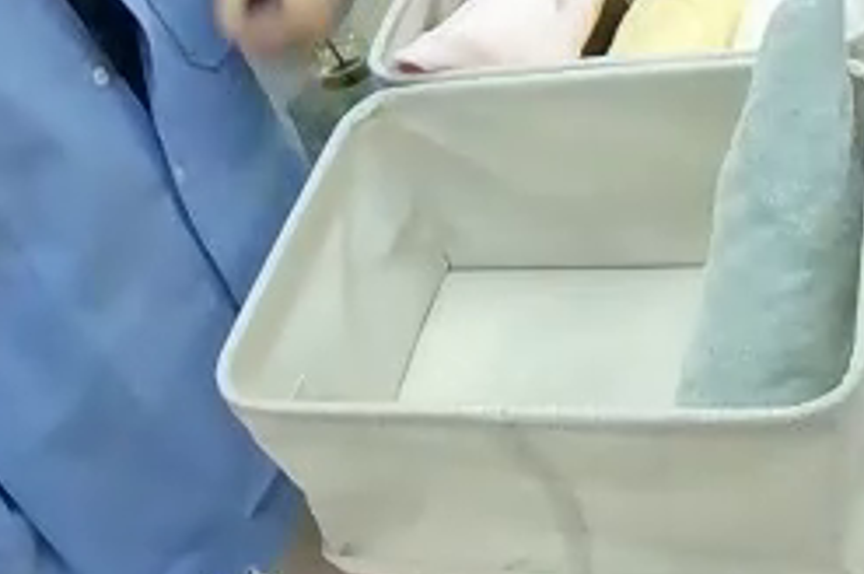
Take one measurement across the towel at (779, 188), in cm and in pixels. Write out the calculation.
True size ~ 6.2 cm
Endpoints: (723, 177), (860, 204)
Size in pixels = sqrt((860 - 723)**2 + (204 - 177)**2) = 140 px
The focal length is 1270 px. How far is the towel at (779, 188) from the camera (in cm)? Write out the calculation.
Distance from the camera = focal length * true size / size in pixels = 1270 * 6.2 / 140 = 56.2 cm
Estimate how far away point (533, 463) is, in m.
0.506
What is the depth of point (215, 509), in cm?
78.4
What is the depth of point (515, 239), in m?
0.727
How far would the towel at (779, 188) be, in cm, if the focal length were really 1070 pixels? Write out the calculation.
Distance from the camera = focal length * true size / size in pixels = 1070 * 6.2 / 140 = 47.4 cm
